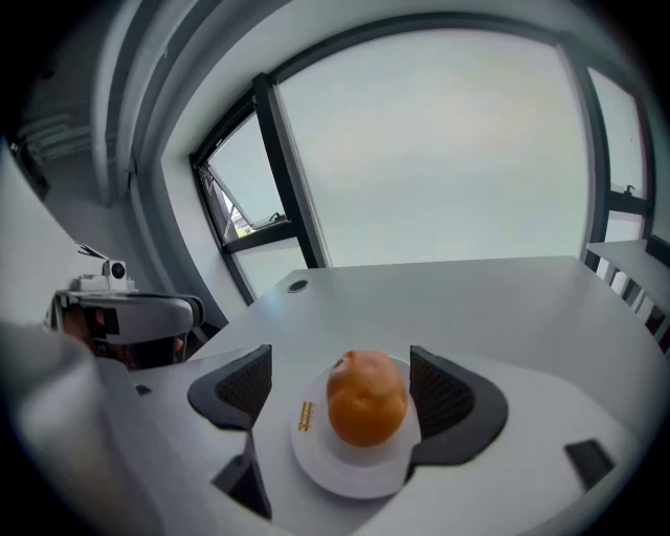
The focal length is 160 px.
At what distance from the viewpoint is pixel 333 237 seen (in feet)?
2.83

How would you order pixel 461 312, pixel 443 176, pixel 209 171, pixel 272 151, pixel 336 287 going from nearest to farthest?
pixel 461 312 → pixel 336 287 → pixel 443 176 → pixel 272 151 → pixel 209 171

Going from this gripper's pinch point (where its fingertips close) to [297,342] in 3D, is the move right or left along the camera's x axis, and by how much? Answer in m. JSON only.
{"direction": "left", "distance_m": 0.059}

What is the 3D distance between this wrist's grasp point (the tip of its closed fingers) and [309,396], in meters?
0.12

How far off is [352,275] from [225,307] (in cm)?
130.3

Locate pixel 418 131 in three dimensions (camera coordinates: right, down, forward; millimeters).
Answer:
(333, -554, 485)

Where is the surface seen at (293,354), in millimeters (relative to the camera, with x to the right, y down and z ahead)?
(-68, 139, 228)

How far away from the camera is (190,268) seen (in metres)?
1.06

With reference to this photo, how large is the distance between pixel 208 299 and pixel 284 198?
1159 mm

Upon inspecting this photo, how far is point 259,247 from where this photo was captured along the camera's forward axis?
1078mm

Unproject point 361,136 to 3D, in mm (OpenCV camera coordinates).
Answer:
(110, -573, 575)

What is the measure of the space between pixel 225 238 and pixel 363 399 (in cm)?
149.8

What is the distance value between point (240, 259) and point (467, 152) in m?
1.64

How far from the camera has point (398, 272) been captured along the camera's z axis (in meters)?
0.37

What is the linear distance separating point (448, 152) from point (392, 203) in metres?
0.33

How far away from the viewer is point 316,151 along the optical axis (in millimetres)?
671

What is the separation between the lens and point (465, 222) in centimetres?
57.7

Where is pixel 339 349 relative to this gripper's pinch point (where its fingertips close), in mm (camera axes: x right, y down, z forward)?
(11, 69, 112)

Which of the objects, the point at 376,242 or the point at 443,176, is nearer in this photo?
the point at 443,176

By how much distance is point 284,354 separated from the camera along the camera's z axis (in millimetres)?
230

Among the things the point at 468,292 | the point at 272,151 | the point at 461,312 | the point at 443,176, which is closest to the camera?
the point at 461,312

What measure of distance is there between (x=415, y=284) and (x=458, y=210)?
531 millimetres

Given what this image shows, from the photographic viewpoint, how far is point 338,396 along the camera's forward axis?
0.343 feet

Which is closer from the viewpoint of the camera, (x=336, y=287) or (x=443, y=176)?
(x=336, y=287)

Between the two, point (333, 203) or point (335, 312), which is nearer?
point (335, 312)

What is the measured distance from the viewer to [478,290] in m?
0.23

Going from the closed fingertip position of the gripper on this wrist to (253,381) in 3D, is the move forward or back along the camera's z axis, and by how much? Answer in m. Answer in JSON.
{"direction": "back", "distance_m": 0.047}
